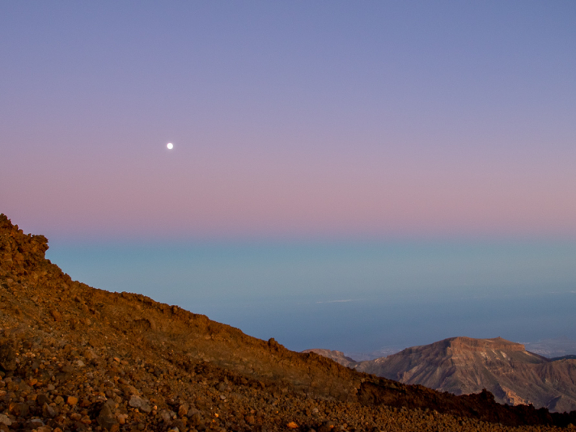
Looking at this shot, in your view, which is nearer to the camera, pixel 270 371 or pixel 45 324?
pixel 45 324

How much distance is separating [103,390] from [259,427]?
3.29 metres

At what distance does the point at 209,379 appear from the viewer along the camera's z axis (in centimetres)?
1148

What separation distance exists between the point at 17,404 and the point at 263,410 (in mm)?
5362

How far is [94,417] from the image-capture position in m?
6.67

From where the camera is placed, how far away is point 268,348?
15207 mm

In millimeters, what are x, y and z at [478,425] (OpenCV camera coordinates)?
(5673, 6261, 13486)

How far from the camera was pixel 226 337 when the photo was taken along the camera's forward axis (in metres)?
14.9

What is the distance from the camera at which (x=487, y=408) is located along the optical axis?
50.1ft

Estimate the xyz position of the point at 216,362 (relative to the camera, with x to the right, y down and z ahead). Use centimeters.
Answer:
(-219, 448, 1359)

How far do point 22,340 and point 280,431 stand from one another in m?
5.30

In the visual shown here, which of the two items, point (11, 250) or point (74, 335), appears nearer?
point (74, 335)

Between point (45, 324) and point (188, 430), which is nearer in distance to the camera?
point (188, 430)

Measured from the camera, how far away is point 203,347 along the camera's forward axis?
14006mm

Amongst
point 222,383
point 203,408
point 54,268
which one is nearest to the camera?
point 203,408

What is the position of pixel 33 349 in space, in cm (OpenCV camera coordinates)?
(-448, 236, 776)

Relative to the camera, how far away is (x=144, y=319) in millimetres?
13904

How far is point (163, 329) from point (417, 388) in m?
8.63

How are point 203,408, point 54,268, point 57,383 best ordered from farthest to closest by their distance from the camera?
point 54,268 → point 203,408 → point 57,383

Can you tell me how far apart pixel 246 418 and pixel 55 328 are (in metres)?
4.82

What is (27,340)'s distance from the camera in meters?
8.08

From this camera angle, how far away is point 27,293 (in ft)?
36.6

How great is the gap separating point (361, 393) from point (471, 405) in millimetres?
3931
